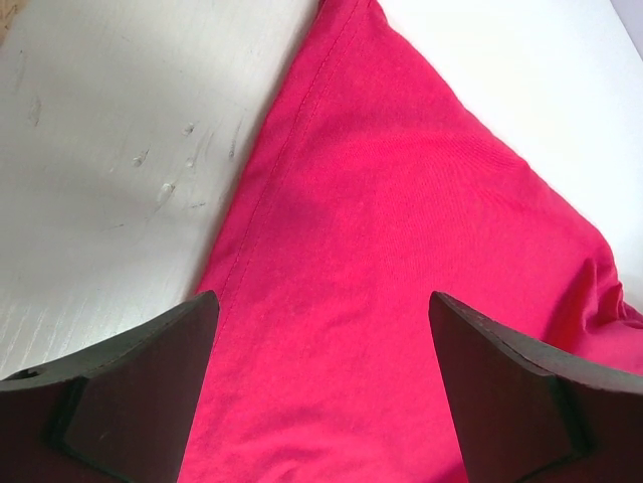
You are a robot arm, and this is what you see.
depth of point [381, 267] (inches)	8.8
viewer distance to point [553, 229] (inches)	12.0
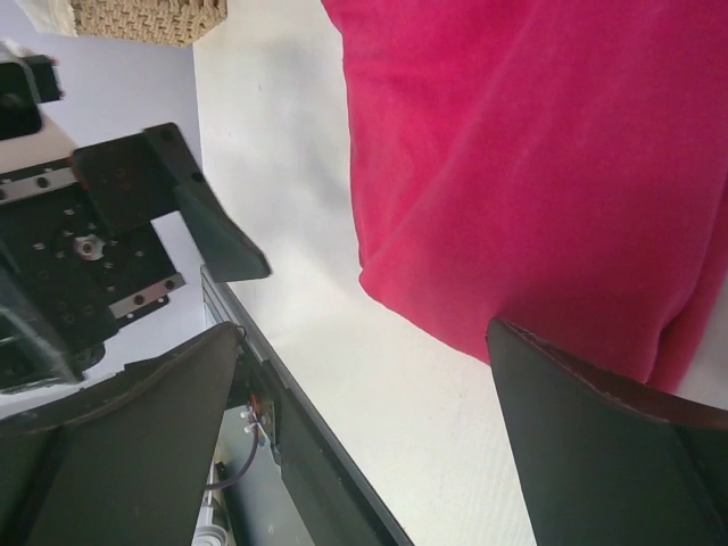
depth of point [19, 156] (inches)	9.0
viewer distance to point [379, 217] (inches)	9.1
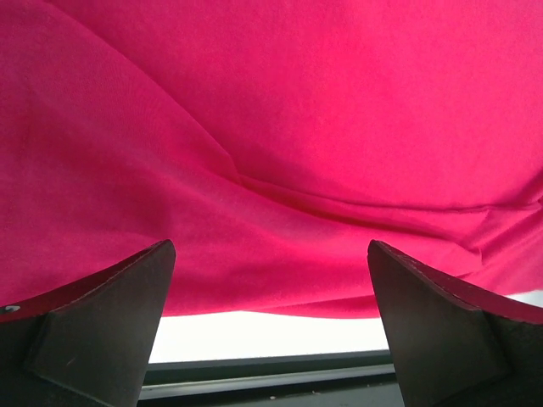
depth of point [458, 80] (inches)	7.4
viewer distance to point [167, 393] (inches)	8.3
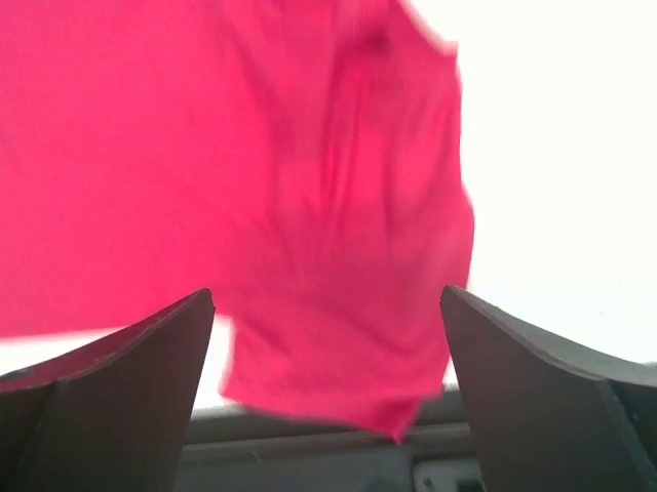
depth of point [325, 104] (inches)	11.1
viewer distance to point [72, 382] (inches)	2.8
